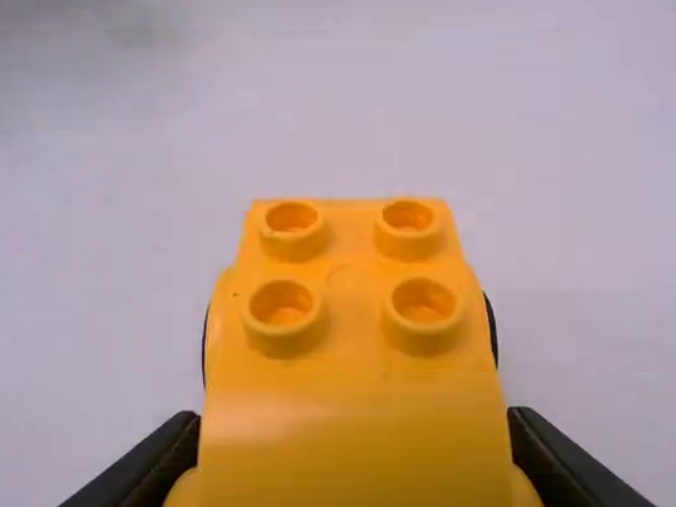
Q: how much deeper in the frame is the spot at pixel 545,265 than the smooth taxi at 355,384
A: 116 millimetres
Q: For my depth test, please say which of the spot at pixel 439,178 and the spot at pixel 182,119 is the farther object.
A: The spot at pixel 182,119
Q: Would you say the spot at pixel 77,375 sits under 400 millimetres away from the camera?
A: Yes
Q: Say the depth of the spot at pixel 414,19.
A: 279 millimetres
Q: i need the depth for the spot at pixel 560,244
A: 179 millimetres
